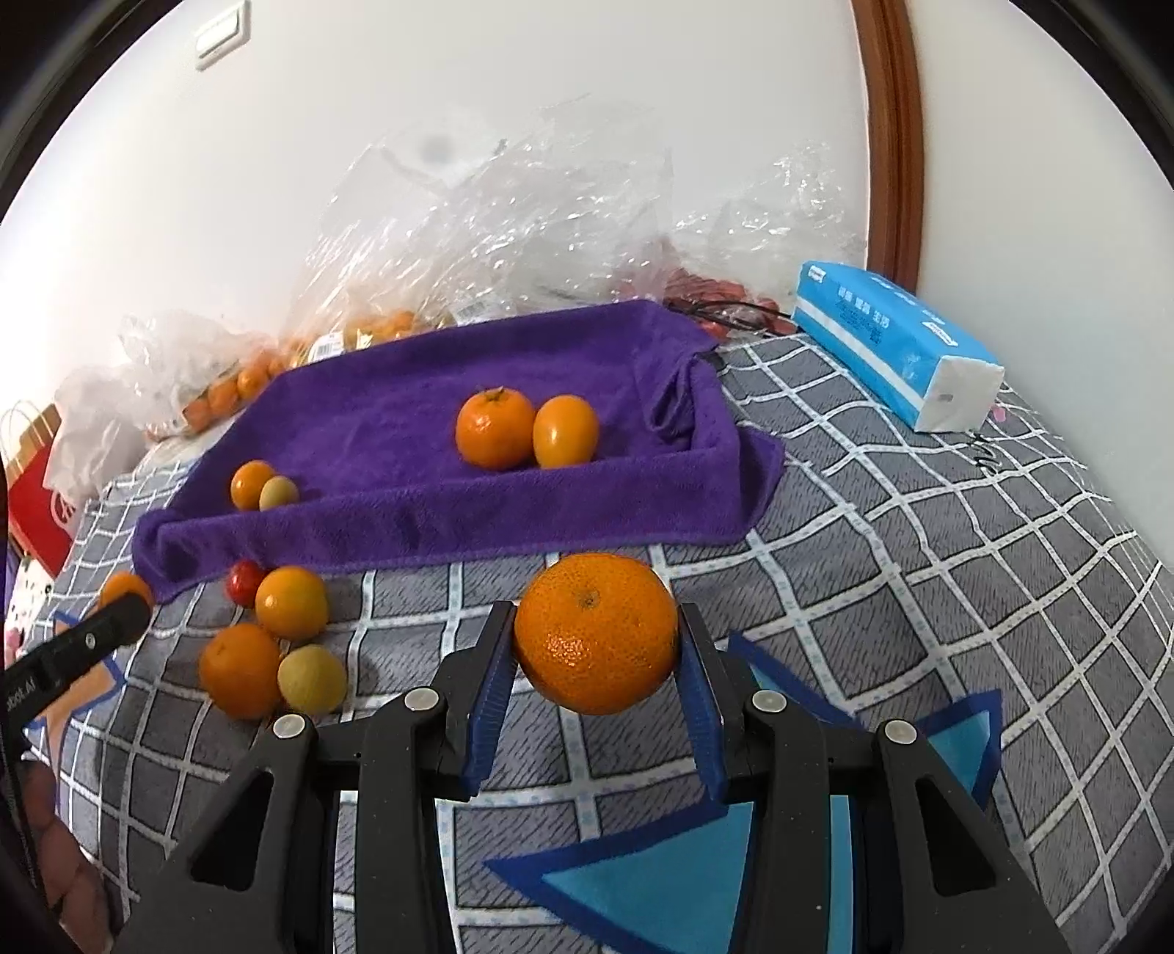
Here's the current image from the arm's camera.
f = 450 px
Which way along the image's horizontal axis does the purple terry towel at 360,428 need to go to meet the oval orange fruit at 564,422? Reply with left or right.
Right
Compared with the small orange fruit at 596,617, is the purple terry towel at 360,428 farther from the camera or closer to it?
Farther
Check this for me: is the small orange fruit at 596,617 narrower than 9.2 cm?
Yes
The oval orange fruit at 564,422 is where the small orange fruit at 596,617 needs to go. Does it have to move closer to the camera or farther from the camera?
Farther
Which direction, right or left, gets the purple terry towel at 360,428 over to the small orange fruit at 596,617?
Right
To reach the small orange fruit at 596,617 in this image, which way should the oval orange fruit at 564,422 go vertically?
Down
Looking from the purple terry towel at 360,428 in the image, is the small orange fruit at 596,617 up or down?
Down
